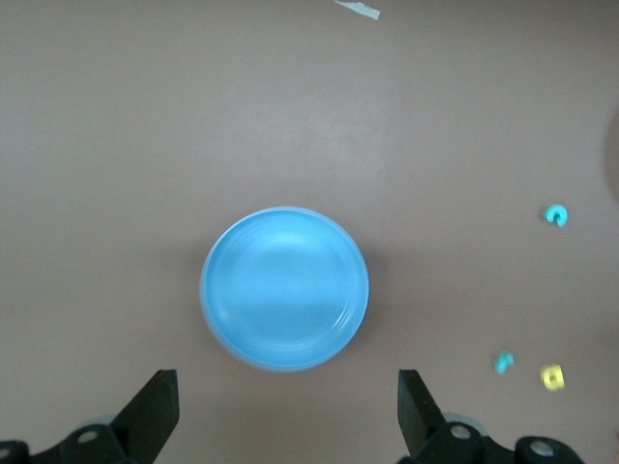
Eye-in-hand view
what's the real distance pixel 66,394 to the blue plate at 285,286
Around 12.7 inches.
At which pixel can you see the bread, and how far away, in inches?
Not in frame.
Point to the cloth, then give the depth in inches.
No cloth in view.
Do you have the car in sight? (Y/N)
N.
